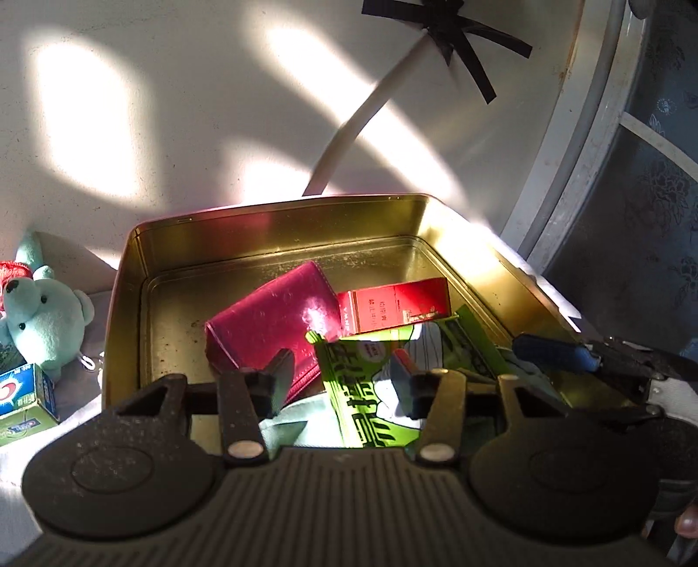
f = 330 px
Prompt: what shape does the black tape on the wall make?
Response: a star or asterisk shape

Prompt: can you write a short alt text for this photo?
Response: a gripper reaches toward a gold tin holding a green snack packet, a magenta wallet and a red box, with a teal plush toy off to the side.

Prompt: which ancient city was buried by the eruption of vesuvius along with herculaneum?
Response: pompeii

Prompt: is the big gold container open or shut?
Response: open

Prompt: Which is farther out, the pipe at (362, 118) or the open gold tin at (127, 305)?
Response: the pipe

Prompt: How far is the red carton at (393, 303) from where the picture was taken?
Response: 22.3 cm

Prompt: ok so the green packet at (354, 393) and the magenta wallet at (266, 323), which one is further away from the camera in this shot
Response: the magenta wallet

